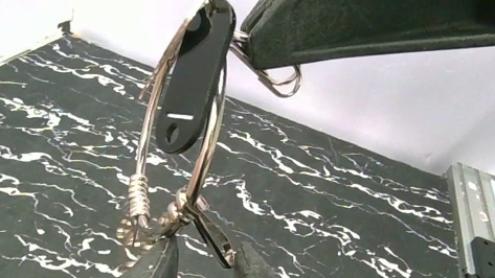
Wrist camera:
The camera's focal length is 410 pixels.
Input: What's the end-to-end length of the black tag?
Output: About 4.9 cm.
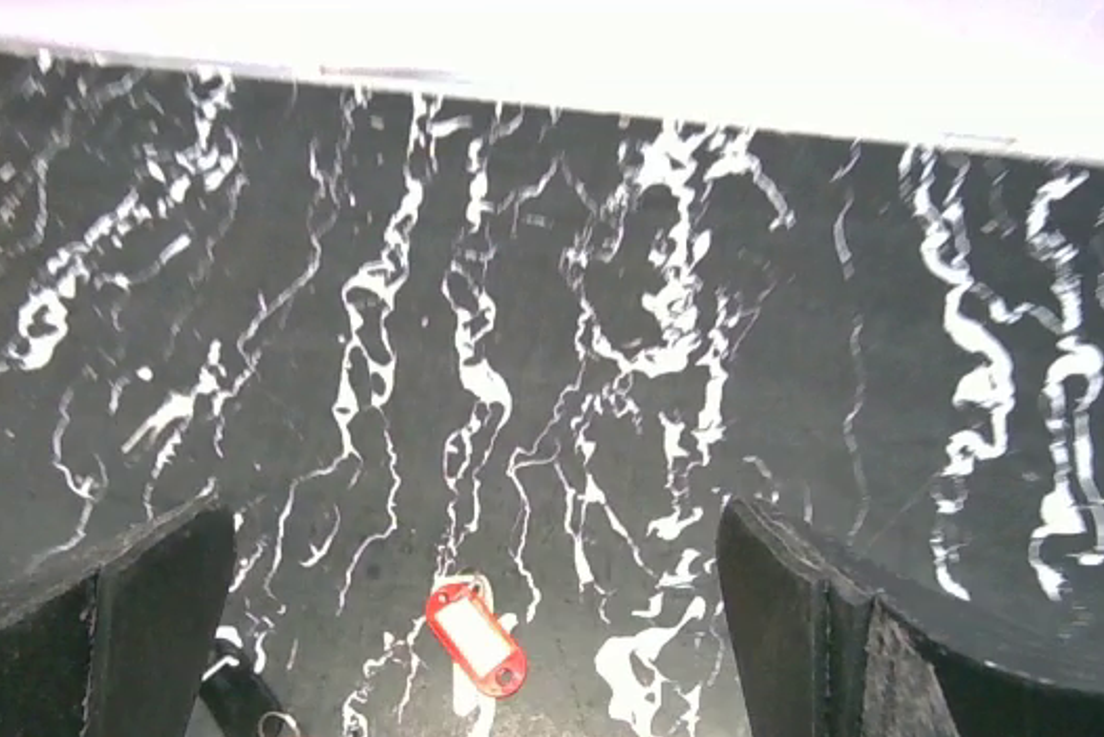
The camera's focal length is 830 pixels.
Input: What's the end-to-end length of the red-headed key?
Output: About 4.9 cm.
